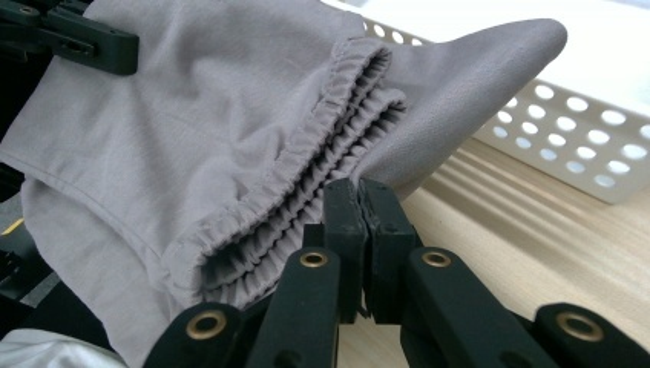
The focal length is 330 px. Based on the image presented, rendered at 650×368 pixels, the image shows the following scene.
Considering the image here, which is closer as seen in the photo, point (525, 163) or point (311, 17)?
point (311, 17)

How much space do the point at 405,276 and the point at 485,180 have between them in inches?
6.85

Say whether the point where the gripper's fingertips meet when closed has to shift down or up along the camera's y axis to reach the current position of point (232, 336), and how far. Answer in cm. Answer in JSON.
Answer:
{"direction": "down", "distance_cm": 1.9}

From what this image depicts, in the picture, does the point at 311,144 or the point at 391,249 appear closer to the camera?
the point at 391,249

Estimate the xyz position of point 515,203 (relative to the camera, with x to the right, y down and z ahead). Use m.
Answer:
(0.121, 0.012, 0.209)

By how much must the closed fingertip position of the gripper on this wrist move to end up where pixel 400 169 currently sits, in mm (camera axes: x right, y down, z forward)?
(20, -12, 13)

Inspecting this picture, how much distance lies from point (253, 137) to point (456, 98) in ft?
0.378

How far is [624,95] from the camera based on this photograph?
22.2 centimetres

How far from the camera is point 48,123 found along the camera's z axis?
0.198 m

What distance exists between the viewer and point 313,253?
7.3cm

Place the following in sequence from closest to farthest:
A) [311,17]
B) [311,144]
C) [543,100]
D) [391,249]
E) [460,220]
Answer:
[391,249] → [311,144] → [543,100] → [311,17] → [460,220]

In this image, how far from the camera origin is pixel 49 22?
6.91 inches

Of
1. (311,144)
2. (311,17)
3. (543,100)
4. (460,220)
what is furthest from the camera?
(460,220)

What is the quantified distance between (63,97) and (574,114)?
27.8 cm

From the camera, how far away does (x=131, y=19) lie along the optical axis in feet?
0.598

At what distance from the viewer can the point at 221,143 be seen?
0.193 metres

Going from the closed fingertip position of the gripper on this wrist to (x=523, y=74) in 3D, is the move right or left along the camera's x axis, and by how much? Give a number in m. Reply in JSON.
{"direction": "right", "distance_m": 0.051}

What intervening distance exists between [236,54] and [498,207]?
186 mm

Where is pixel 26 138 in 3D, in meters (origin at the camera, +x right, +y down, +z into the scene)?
(-0.178, -0.027, 0.198)

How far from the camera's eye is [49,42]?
0.591 feet

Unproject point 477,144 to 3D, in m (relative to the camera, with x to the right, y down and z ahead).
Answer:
(0.108, -0.027, 0.234)

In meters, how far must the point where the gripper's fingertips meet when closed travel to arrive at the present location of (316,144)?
0.040

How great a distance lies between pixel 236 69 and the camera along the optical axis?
19.5 cm

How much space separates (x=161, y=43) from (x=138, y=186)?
3.20 inches

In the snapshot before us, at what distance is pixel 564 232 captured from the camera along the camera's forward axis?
194mm

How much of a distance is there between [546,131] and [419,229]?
9.1 centimetres

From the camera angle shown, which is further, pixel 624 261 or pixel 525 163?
pixel 525 163
